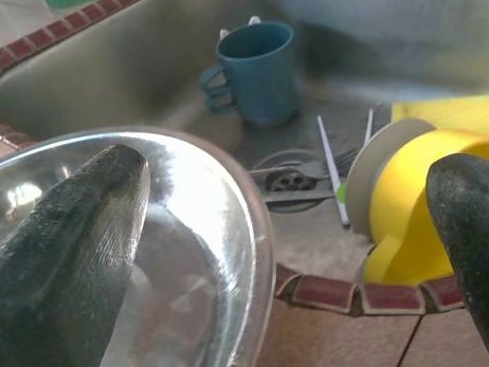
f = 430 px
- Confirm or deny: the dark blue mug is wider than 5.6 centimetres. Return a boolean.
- true
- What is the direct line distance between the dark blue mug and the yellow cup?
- 21.9 centimetres
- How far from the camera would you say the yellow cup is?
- 25.5 centimetres
